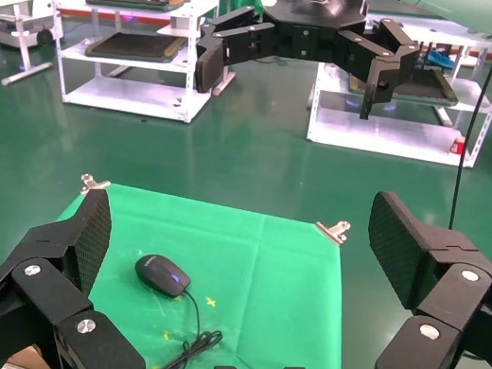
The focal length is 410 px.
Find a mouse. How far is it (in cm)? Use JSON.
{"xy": [159, 272], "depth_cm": 70.7}
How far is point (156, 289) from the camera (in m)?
0.709
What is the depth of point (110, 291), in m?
0.701
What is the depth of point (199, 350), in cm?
61.4
